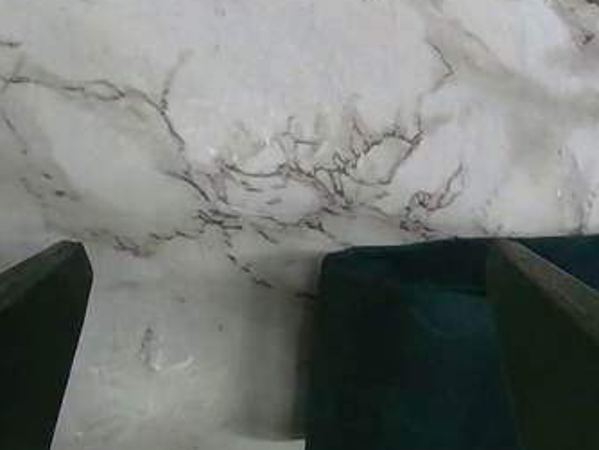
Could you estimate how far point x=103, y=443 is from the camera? 19.7 cm
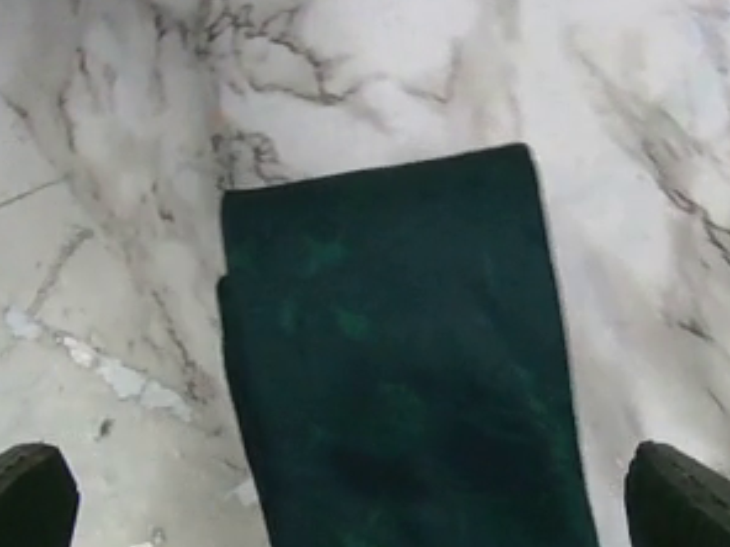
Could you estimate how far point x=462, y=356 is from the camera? 17.2 cm
